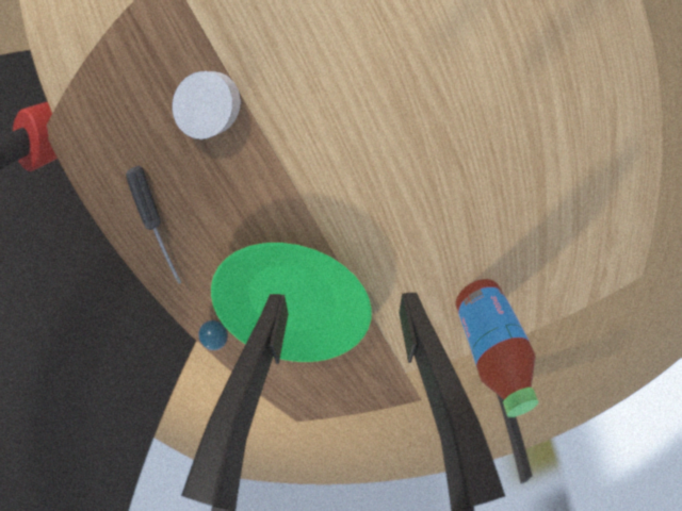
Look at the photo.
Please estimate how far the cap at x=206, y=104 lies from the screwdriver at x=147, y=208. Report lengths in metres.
Looks like 0.126 m.

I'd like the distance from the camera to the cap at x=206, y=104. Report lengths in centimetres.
I'd say 18.3 cm.

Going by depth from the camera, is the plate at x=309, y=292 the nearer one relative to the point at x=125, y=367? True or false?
true

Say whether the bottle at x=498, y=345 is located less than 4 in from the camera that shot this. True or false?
false

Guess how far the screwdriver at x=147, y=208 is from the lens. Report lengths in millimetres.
236 mm, roughly.

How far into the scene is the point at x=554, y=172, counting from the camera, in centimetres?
21.4 cm, roughly.

